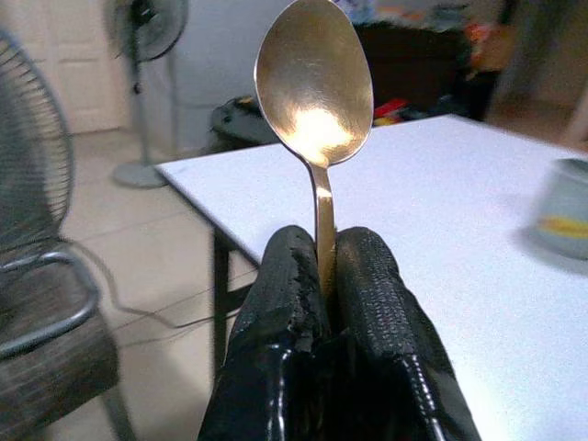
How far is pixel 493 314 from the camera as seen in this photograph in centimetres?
29.7

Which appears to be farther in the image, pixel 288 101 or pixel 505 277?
pixel 505 277

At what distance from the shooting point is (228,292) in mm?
542

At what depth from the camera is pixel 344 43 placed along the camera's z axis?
0.122 metres

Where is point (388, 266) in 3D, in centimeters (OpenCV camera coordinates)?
(1.9, 1.0, 7.4)

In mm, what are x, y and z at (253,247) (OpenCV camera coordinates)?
(-38, 28, 339)

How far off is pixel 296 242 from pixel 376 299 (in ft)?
0.078

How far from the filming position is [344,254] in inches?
3.24

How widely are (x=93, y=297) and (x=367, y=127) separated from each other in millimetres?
612

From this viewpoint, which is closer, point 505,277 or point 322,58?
point 322,58

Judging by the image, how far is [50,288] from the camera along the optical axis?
0.614m

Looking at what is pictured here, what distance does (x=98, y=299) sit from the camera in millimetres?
608

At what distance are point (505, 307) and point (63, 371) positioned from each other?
1.873 ft

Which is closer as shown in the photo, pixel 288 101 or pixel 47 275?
pixel 288 101

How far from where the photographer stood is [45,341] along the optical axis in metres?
0.534

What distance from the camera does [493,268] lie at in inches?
13.79

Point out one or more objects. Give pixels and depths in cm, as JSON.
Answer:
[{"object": "gold spoon", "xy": [314, 93], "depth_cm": 12.1}]

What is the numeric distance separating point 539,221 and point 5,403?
2.270ft
